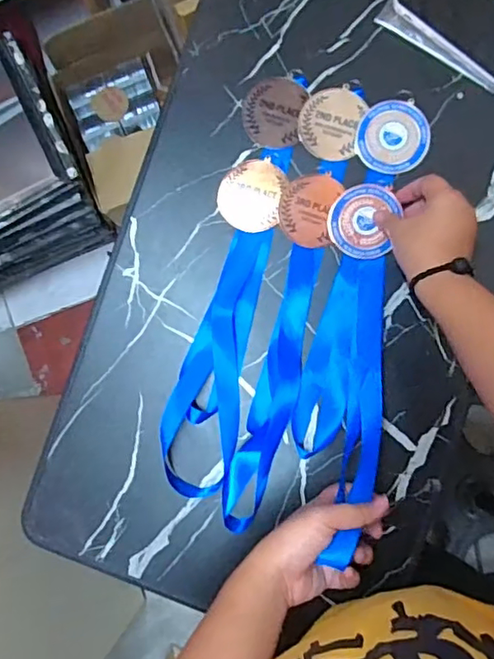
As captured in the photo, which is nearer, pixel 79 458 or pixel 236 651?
pixel 236 651

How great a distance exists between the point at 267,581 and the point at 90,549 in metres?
0.230

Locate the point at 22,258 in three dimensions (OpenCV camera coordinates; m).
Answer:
(-0.475, -0.150, 1.175)

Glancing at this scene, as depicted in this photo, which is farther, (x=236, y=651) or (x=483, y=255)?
(x=483, y=255)

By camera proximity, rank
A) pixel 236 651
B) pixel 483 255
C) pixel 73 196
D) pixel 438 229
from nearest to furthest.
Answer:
pixel 236 651 < pixel 438 229 < pixel 483 255 < pixel 73 196

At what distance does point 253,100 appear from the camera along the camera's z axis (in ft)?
1.989

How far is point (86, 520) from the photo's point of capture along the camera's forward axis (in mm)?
599

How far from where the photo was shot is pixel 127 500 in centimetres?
59.8

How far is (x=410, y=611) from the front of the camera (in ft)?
1.261

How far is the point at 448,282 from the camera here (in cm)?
47.0

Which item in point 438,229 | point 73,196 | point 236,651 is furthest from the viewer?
point 73,196

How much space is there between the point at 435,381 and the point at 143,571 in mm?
361

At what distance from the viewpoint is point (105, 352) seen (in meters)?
0.606

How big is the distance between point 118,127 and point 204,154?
0.726 meters

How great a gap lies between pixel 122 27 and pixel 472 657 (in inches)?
48.83

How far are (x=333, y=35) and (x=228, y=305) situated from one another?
1.038ft

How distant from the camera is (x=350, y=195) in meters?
0.588

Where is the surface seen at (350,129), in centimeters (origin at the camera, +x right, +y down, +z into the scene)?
(10.8, -21.1, 59.6)

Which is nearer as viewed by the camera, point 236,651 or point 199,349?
point 236,651

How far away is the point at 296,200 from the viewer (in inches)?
23.32

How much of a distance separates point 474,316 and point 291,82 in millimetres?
326

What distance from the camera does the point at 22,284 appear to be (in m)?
1.272

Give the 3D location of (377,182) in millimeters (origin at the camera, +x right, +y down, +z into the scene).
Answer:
(134, -151, 584)
